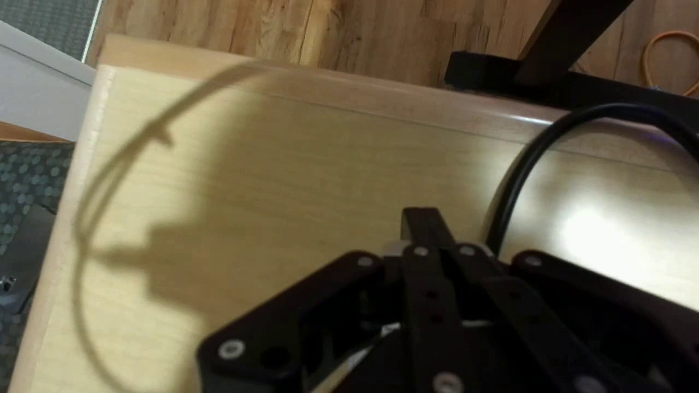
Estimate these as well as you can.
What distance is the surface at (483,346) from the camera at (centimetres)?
8.8 cm

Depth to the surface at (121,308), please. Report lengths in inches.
9.0 in

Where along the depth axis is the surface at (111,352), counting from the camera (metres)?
0.228 m

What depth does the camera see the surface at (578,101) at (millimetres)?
869 mm

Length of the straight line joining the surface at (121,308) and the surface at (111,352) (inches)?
1.0 in

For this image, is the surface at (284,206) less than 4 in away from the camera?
no

